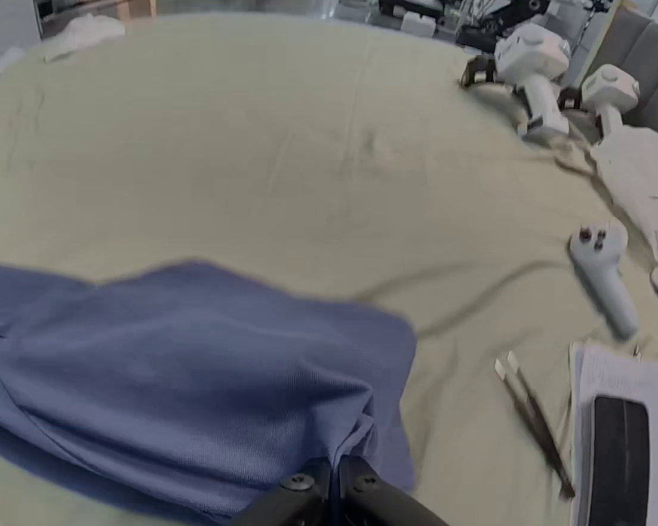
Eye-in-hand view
Measured in 3D, the distance from the surface at (414, 198) to the surface at (181, 410) is 27 centimeters.
Between the surface at (174, 125) and the surface at (281, 88), the one more in the foreground is the surface at (174, 125).
Checking the surface at (181, 410) against the surface at (113, 166), the one with less depth is the surface at (181, 410).
The direct distance between the surface at (281, 88) and the surface at (493, 420) works out to 47 centimeters.
